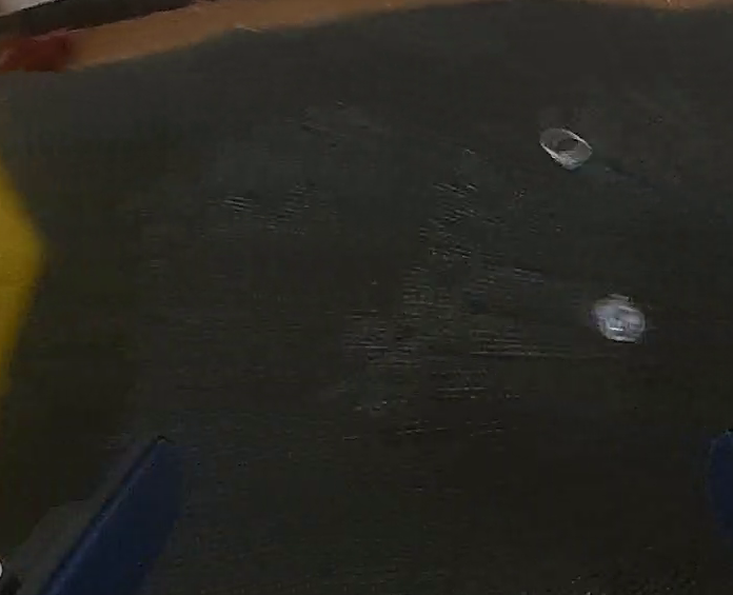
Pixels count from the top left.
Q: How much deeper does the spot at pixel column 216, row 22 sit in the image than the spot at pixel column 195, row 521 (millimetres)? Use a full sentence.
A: Behind the spot at pixel column 195, row 521, at a greater camera distance, sits the spot at pixel column 216, row 22, by 1179mm.
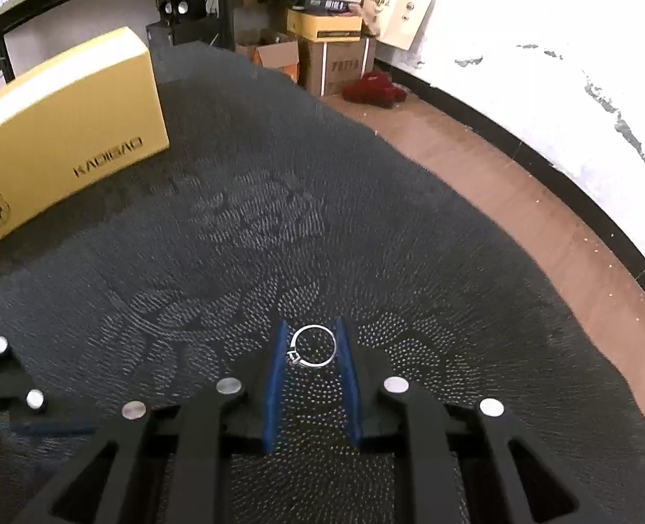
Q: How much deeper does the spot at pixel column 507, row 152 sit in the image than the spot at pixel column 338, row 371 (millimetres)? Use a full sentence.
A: Behind the spot at pixel column 338, row 371, at a greater camera distance, sits the spot at pixel column 507, row 152, by 976mm.
